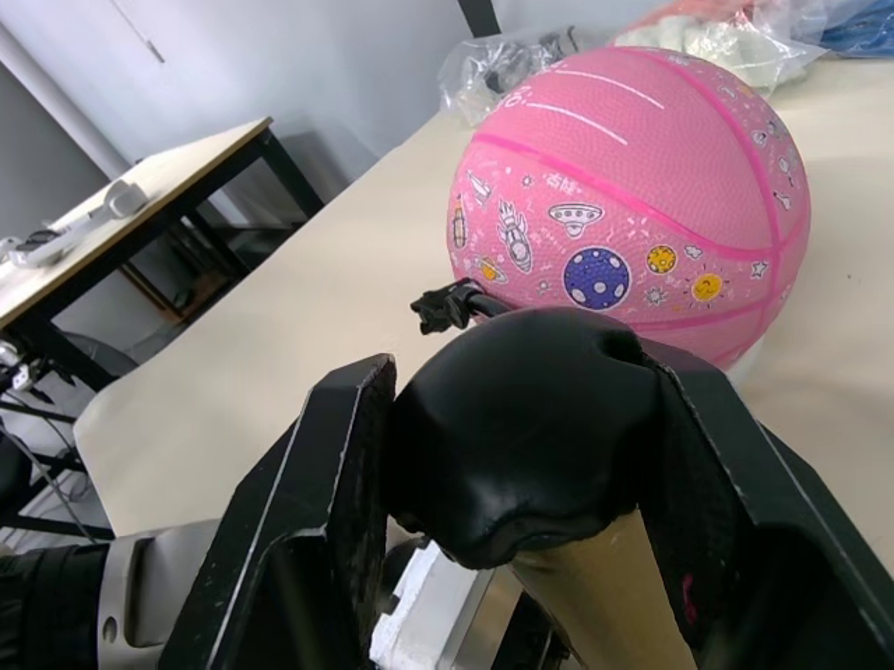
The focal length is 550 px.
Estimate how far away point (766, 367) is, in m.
0.28
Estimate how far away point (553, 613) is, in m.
0.10
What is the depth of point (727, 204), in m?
0.21
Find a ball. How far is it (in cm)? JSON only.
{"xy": [632, 187], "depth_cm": 21.2}
